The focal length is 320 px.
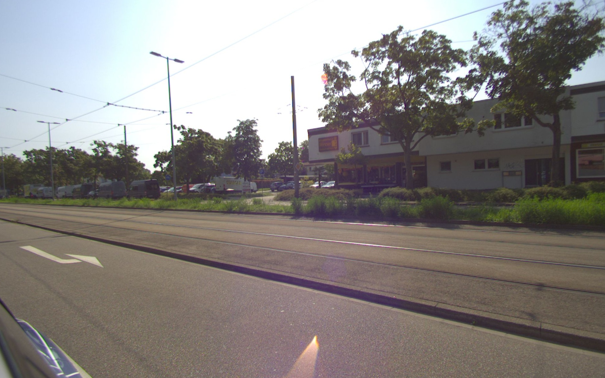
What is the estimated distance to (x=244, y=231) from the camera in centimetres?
1030

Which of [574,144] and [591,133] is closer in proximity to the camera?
[591,133]

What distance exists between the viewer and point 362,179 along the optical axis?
109 feet

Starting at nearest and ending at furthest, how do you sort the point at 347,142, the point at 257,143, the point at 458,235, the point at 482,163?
1. the point at 458,235
2. the point at 482,163
3. the point at 347,142
4. the point at 257,143

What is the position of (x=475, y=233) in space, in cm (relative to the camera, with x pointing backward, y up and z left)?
(-819, -110, -443)

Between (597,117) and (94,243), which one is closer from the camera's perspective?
(94,243)

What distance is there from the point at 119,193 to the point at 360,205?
43.9 metres

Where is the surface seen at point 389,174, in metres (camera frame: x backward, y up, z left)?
(-35.16, 1.49, -9.58)

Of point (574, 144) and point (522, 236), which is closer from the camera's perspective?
point (522, 236)

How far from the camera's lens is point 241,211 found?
16103 mm

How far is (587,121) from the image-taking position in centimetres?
2095

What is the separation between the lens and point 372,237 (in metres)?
8.27

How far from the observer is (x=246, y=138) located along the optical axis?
42.2 m

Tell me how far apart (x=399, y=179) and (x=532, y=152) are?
34.7 ft

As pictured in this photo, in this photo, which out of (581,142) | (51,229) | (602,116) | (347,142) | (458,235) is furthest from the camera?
(347,142)

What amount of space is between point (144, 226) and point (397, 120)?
1576 centimetres

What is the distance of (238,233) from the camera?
996 cm

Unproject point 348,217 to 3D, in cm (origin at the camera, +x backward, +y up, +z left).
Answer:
(-1215, -106, -176)

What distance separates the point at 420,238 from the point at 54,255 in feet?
29.7

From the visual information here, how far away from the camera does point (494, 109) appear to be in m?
21.3

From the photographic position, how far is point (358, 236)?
837 cm

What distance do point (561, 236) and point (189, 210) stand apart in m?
17.3

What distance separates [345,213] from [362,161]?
1719 cm
